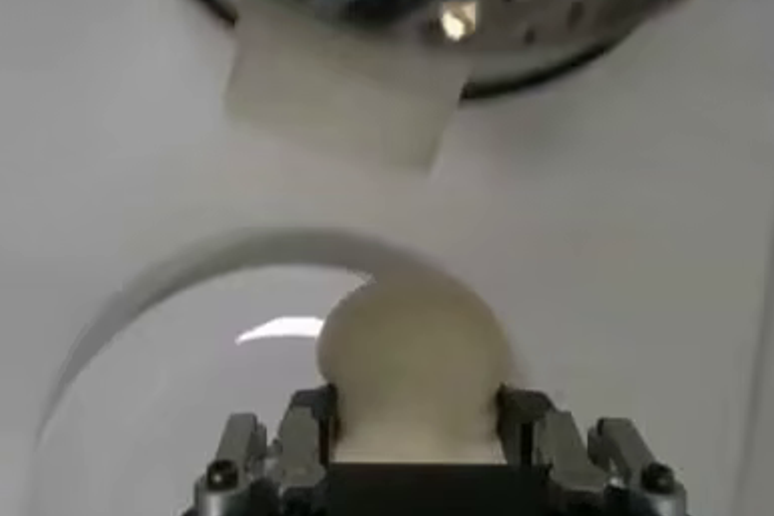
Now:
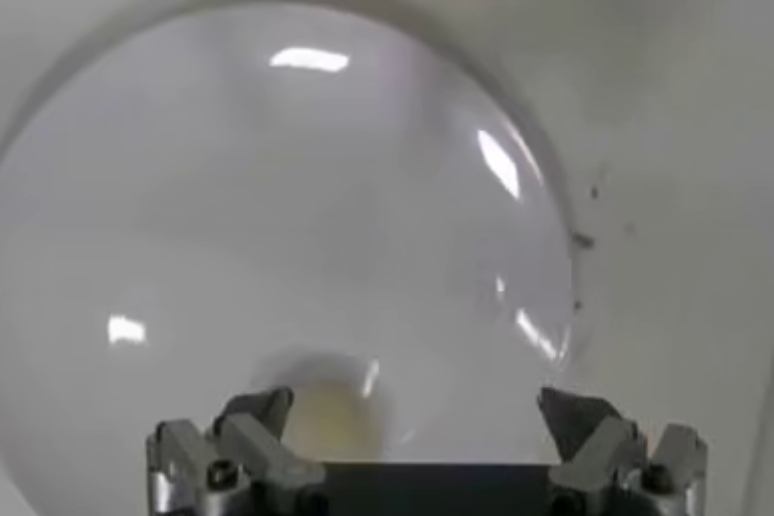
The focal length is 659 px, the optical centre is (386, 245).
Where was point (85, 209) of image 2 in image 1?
[123, 430]
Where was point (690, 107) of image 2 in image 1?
[644, 310]
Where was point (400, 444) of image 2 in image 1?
out of view
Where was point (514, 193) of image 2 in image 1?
hidden
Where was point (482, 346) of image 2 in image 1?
out of view
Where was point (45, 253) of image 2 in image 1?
[90, 470]
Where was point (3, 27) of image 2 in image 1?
[59, 277]
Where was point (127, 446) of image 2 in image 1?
out of view
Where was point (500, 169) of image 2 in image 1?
hidden
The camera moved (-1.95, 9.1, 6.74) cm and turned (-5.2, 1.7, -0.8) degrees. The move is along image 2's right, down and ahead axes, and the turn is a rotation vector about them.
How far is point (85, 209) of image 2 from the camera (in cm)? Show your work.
Match in image 1: (123, 430)
Lens distortion: small
With the camera's turn undone = (123, 430) rotated by (5.2, -1.7, 0.8) degrees = (104, 365)
Parallax in y = 365 - 209 = 156 px
Pixels from centre = 365 - 245 = 120 px
Depth = (focal length * move down - pixels from centre * move ahead) / parallax = (659 * 9.1 - 120 * 6.74) / 156 = (5996.9 - 808.8) / 156 = 5188.1 / 156 = 33.3 cm
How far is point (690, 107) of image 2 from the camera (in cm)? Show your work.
Match in image 1: (644, 310)
Lens distortion: small
With the camera's turn undone = (644, 310) rotated by (5.2, -1.7, 0.8) degrees = (620, 253)
Parallax in y = 253 - 107 = 146 px
Pixels from centre = 253 - 245 = 8 px
Depth = (focal length * move down - pixels from centre * move ahead) / parallax = (659 * 9.1 - 8 * 6.74) / 146 = (5996.9 - 53.92) / 146 = 5942.98 / 146 = 40.7 cm
